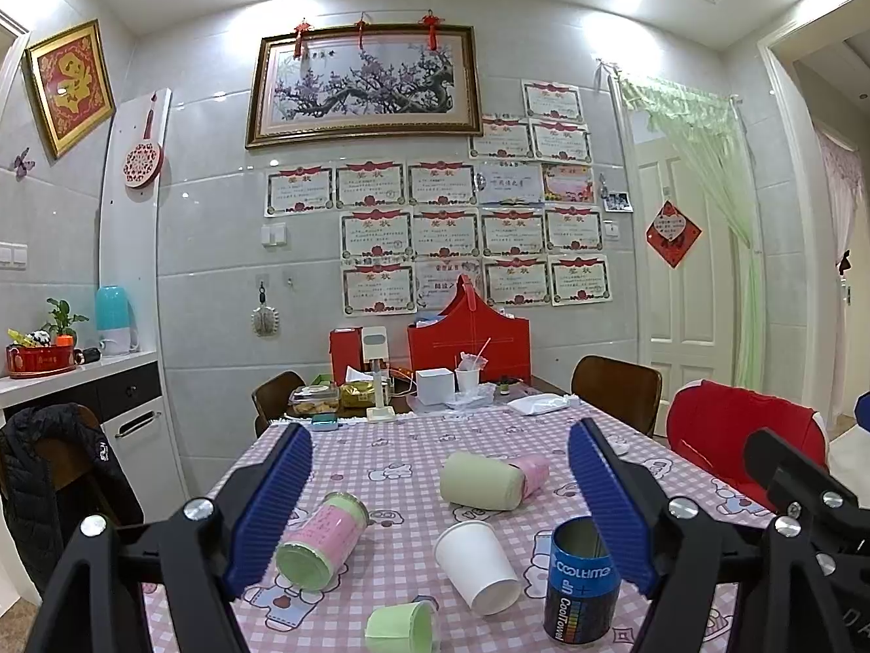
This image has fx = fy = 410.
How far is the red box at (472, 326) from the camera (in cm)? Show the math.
True span ≈ 36.1 cm
Edges: (427, 320), (530, 335)
Span in pixels = √((530 - 427)² + (335 - 320)²) = 104 px
Distance from the camera = focal length × true span / span in pixels = 410 × 36.1 / 104 = 142.3 cm
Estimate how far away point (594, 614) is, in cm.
24.8
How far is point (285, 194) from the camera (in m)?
1.46
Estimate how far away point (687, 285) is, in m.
2.17
